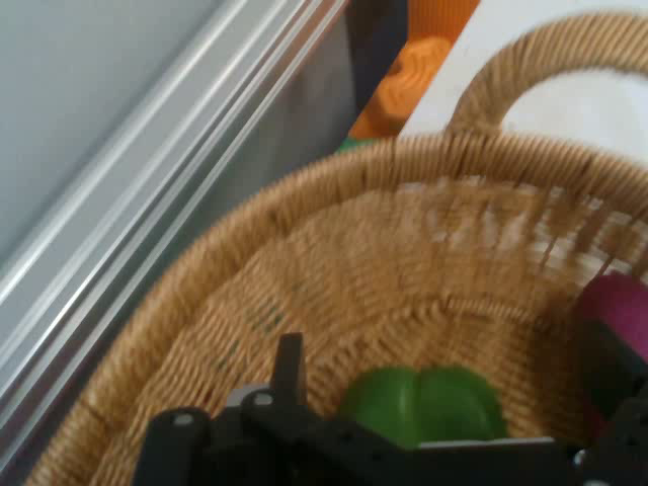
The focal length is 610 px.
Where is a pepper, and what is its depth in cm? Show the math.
Position in the image: (424, 403)
Endpoints: (337, 408), (500, 406)
Apparent span = √((500 − 337)² + (408 − 406)²) = 163 px
True span ≈ 5.9 cm
Depth = focal length × true span / apparent span = 610 × 5.9 / 163 = 22.1 cm
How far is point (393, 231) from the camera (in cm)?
27.6
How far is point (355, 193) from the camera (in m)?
0.263
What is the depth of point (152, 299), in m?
0.234
